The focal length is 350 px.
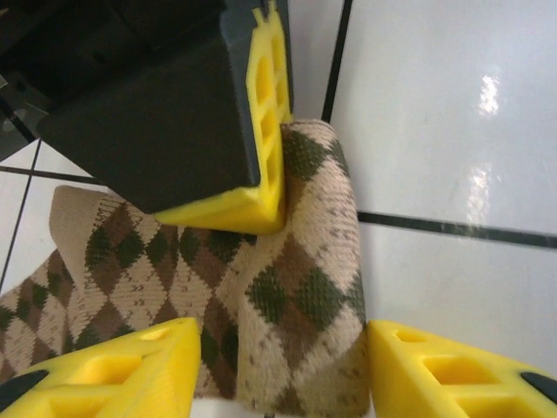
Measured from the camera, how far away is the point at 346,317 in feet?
0.301

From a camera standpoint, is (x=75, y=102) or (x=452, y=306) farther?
(x=452, y=306)

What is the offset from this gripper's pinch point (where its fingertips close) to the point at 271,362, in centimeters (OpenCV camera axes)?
(-0.3, 0.9, 0.5)

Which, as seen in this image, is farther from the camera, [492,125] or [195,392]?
[195,392]

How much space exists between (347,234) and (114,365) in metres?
0.064

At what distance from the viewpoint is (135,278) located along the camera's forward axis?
14.9 centimetres

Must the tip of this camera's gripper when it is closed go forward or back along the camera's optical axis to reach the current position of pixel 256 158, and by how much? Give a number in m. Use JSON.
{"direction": "back", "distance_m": 0.017}

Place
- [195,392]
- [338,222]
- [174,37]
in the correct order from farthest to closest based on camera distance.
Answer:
[195,392] → [338,222] → [174,37]

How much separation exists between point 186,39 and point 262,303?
2.80 inches

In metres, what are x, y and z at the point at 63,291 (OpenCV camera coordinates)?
(-0.112, 0.042, 0.180)

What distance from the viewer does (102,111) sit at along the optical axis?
0.242 feet

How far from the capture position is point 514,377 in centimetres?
6.2

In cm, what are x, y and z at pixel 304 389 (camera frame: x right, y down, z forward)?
(0.8, 4.9, 9.4)

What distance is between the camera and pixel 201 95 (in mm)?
67

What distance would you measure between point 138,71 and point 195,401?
0.120 meters

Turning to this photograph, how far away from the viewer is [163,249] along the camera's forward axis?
14.4 centimetres

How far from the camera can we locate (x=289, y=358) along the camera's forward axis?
0.317 ft

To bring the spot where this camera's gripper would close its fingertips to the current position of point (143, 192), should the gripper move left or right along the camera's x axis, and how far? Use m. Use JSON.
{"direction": "left", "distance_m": 0.036}

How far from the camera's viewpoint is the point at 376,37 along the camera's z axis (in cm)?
12.4

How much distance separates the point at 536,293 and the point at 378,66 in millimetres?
86

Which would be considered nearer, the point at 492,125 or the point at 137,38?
the point at 137,38

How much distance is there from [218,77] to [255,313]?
67 mm

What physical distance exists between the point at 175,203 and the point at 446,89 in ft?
0.298

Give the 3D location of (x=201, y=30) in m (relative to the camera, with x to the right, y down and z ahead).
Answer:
(-0.014, -0.033, 0.062)

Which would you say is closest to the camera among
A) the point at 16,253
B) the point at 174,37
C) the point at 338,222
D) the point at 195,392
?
the point at 174,37

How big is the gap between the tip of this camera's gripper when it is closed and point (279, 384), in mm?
15

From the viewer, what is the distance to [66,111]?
78 mm
